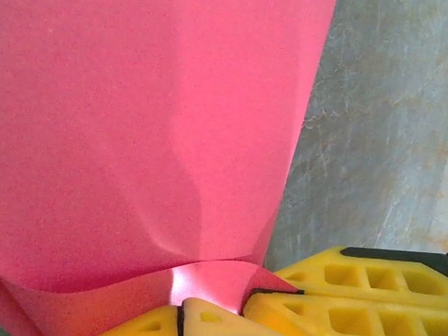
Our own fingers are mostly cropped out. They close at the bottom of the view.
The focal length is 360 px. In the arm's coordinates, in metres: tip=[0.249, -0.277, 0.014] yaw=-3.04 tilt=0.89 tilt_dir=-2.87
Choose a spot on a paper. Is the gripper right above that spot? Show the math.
Paper: at (147, 87)
Going straight down, the gripper lands at: (178, 315)
Offset right in the picture ~ -0.008 m
Offset up in the picture ~ 0.059 m
Picture right, in the arm's axes = (cos(yaw), sin(yaw)) = (cos(-3.04), sin(-3.04)) = (-0.995, -0.101)
Picture up, in the arm's axes = (-sin(yaw), cos(yaw)) = (0.101, -0.995)
Move = offset right * picture right + offset up * picture up = -0.008 * (-0.995, -0.101) + 0.059 * (0.101, -0.995) = (0.014, -0.058) m
Target = tip + move = (0.249, -0.277) + (0.014, -0.058) = (0.263, -0.335) m
Length of the move = sqrt(0.014**2 + (-0.058)**2) = 0.060 m
Lined up (within 0.02 m)? 0.060 >= 0.02, so no
